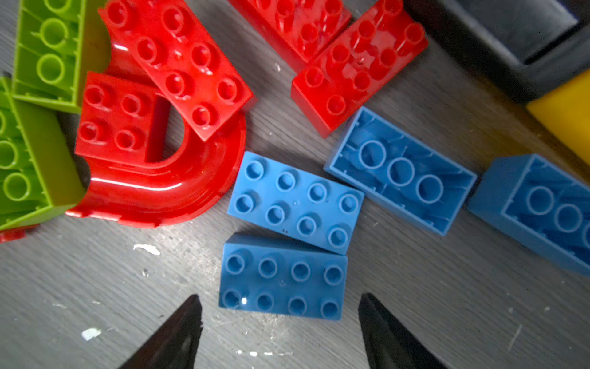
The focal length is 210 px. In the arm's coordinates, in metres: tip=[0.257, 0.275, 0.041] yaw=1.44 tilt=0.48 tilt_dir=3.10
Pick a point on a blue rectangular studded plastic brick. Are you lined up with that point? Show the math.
Blue rectangular studded plastic brick: pixel (287, 200)
Going straight down, the gripper lands at: (282, 292)
Gap right in the image ≈ 0.002 m
Gap up in the image ≈ 0.043 m
Image right, in the arm's axes = (cos(yaw), sin(yaw)) = (cos(1.44), sin(1.44)) = (0.130, 0.991)
Image up, in the arm's axes = (-sin(yaw), cos(yaw)) = (-0.991, 0.130)
Move = gap right · image right + gap up · image up = 0.002 · (0.130, 0.991) + 0.043 · (-0.991, 0.130) = (-0.042, 0.008) m
Goal = tip + move = (0.257, 0.275) + (-0.042, 0.008) = (0.215, 0.283) m
Length of the move = √((-0.042)² + 0.008²) = 0.043 m
Lined up (within 0.02 m)? 0.043 ≥ 0.02, so no
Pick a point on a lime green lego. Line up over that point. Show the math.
Lime green lego: pixel (62, 36)
Going straight down, the gripper lands at: (282, 292)
Gap right in the image ≈ -0.111 m
Gap up in the image ≈ 0.123 m
Image right, in the arm's axes = (cos(yaw), sin(yaw)) = (cos(1.44), sin(1.44)) = (0.130, 0.991)
Image up, in the arm's axes = (-sin(yaw), cos(yaw)) = (-0.991, 0.130)
Move = gap right · image right + gap up · image up = -0.111 · (0.130, 0.991) + 0.123 · (-0.991, 0.130) = (-0.136, -0.094) m
Goal = tip + move = (0.257, 0.275) + (-0.136, -0.094) = (0.121, 0.181) m
Length of the move = √((-0.136)² + (-0.094)²) = 0.165 m
Lined up before the move (within 0.02 m)? 0.165 ≥ 0.02, so no
